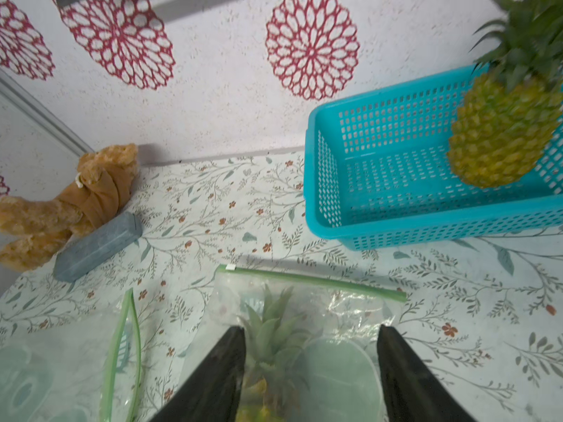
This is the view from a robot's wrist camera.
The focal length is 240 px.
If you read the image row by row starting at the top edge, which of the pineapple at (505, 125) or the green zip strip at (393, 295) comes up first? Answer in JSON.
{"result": "the pineapple"}
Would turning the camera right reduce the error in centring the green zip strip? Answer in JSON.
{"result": "yes"}
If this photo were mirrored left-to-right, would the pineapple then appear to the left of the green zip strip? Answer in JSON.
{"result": "yes"}
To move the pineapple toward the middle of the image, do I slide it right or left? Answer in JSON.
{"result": "left"}
